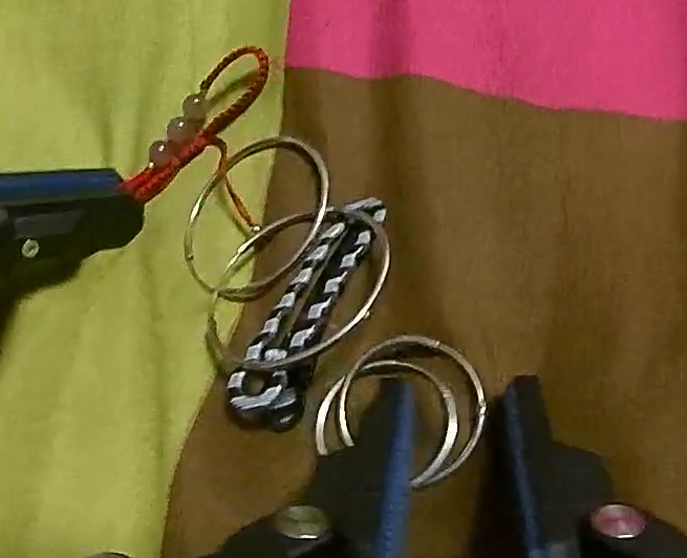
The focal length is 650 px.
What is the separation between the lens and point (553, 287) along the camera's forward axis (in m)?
0.111

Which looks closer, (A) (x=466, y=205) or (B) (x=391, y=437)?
(B) (x=391, y=437)

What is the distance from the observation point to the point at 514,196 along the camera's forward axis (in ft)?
0.400

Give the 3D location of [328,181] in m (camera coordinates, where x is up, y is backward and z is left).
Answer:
(0.022, -0.147, 0.004)

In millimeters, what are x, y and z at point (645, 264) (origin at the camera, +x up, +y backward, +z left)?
(2, -104, -53)

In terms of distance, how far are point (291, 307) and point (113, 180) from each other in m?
0.073

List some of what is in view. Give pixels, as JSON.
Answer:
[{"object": "small silver rings", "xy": [452, 417]}, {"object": "black-and-white patterned band", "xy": [307, 314]}]

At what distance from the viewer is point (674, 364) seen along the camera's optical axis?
0.095 metres

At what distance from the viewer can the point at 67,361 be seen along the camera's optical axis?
153 mm

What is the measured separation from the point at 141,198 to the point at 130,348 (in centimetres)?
4.3

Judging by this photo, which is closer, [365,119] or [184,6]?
[365,119]

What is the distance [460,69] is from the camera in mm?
141

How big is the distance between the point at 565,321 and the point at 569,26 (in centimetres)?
7.0

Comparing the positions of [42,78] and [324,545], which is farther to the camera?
[42,78]

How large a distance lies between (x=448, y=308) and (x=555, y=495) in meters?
0.044

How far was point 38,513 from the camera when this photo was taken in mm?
129

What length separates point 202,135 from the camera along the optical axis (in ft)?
0.563

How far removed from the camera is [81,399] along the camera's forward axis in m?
0.146
